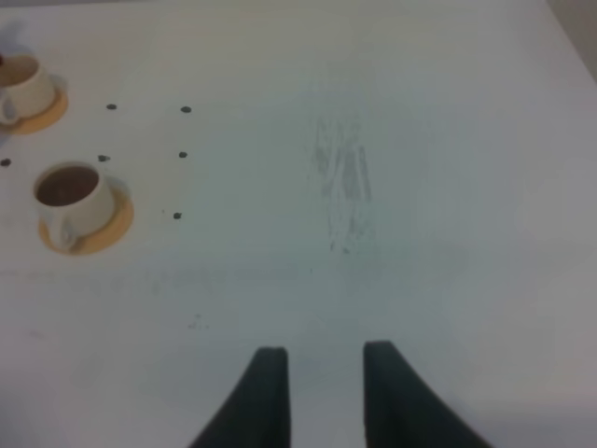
On which side, left or right, of the fingers is the cup @ 73,198? Reply in plain English.
Pretty sure it's left.

On which side, left or right, of the fingers is the beige coaster @ 108,235? Reply in plain English.
Pretty sure it's left.

How far ahead along the tool axis is the beige coaster @ 108,235 from the TCP? Reply in plain English.
About 312 millimetres along the axis.

How far forward of the tool tip is the cup @ 73,198, along the tool axis? Reply in plain English.
The cup @ 73,198 is 321 millimetres ahead.

